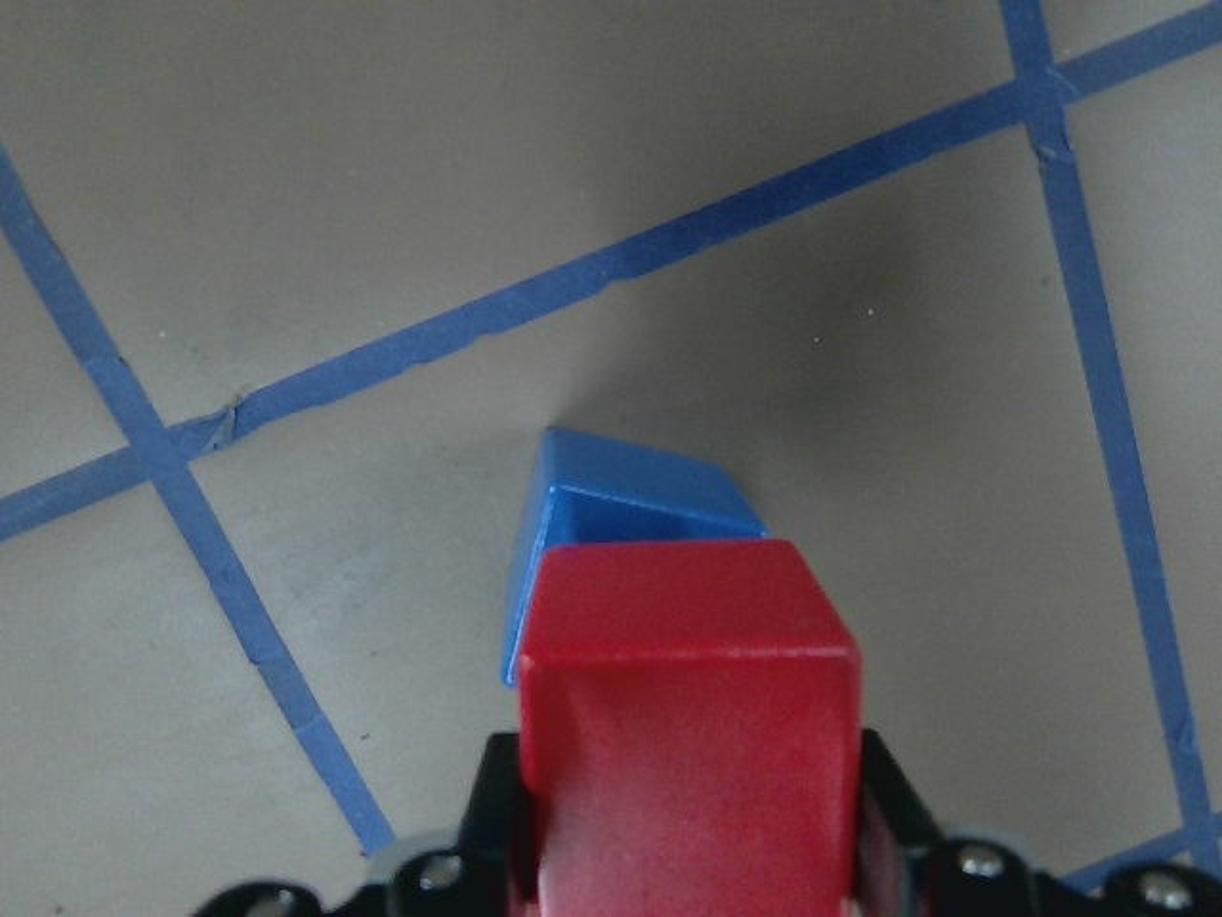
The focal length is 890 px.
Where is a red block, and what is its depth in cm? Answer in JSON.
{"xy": [690, 669], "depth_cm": 12.8}
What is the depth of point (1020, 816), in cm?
27.8
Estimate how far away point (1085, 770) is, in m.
0.276
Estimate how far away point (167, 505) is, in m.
0.227
